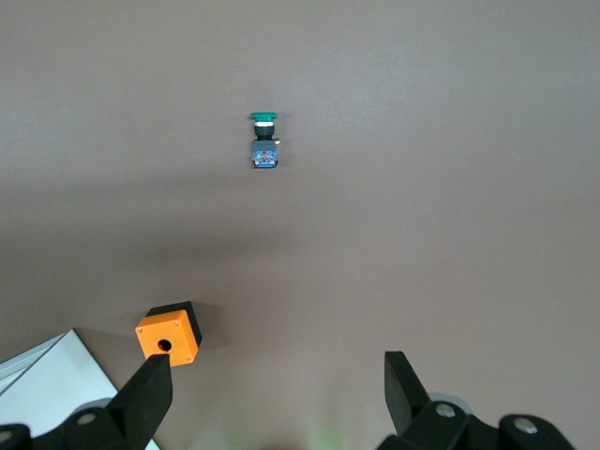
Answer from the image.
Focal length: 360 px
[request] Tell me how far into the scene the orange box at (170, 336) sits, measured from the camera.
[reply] Roughly 22.1 inches.
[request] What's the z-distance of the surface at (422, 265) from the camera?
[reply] Roughly 23.7 inches.
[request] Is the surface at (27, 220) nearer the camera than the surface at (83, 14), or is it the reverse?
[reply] The surface at (83, 14).
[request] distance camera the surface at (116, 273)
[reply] Roughly 23.5 inches.
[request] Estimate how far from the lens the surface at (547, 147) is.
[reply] Roughly 21.7 inches.
